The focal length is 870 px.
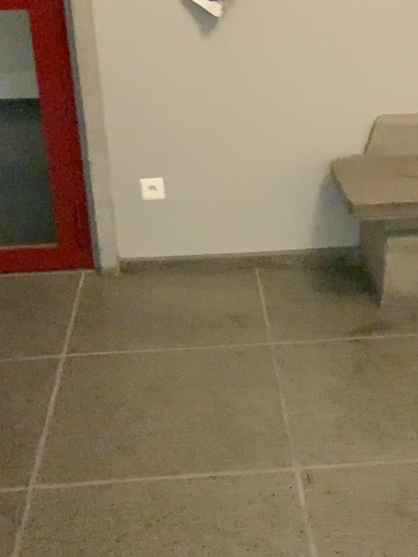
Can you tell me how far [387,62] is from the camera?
10.4 feet

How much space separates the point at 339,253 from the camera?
3487mm

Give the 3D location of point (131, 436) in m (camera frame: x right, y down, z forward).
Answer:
(-0.22, 0.44, 2.47)

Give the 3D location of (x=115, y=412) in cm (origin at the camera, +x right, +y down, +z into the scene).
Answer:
(-27, 39, 258)

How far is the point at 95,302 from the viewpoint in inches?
128

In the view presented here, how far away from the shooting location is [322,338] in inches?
115

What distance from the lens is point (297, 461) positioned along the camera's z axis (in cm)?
233

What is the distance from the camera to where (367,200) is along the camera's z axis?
2.90 m

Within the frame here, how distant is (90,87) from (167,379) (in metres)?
1.14

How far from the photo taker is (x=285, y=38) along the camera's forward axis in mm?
3120

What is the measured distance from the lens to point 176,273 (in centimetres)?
343

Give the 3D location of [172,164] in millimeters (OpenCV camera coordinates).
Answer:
(-140, -437, 3321)

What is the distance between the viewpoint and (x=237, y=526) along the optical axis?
210cm
